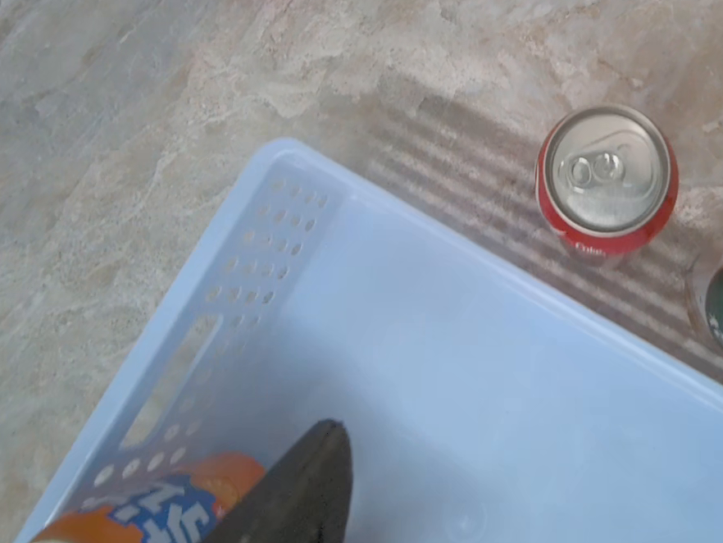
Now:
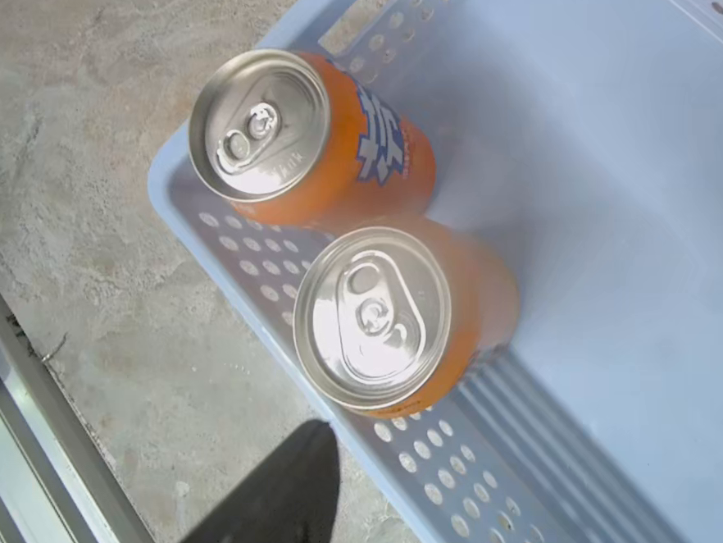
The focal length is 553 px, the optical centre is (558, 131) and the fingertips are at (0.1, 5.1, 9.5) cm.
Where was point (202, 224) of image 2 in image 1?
out of view
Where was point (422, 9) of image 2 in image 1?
[232, 349]
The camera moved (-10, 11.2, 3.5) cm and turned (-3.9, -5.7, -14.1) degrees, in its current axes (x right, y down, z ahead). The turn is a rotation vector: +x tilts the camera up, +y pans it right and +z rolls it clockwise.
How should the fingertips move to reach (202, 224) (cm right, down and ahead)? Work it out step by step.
Same point in image 1: out of view, so can't triangulate
Estimated depth ≈ 24.2 cm
Right of the camera ≈ -15.6 cm
Down from the camera ≈ 3.7 cm
From the fingertips = (right, down, depth) - fingertips = (-15.6, 3.7, 24.2) - (0.1, 5.1, 9.5) = (-15.7, -1.4, 14.7) cm
Would closing now pinch that exact spot? no
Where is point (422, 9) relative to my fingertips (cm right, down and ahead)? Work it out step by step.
Same point in image 1: (232, 349)
Lens distortion: small, but non-square pixels can throw off triangulation
Estimated depth ≈ 30.4 cm
Right of the camera ≈ -7.5 cm
Down from the camera ≈ -6.3 cm
From the fingertips = (right, down, depth) - fingertips = (-7.5, -6.3, 30.4) - (0.1, 5.1, 9.5) = (-7.6, -11.4, 20.9) cm
Would closing now pinch that exact spot? no
